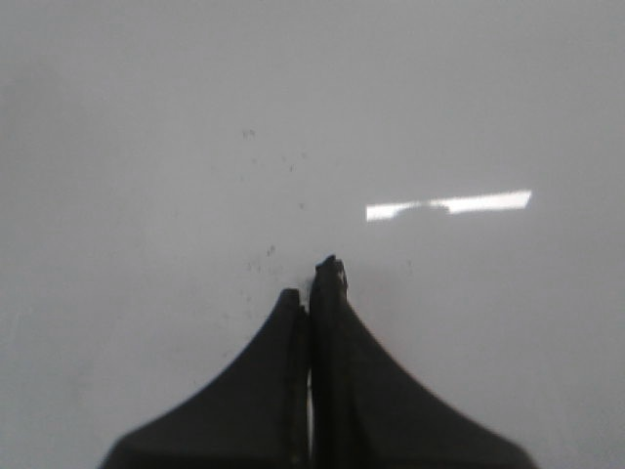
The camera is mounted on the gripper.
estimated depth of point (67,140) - 37.1 cm
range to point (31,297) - 36.6 cm
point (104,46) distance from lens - 37.5 cm
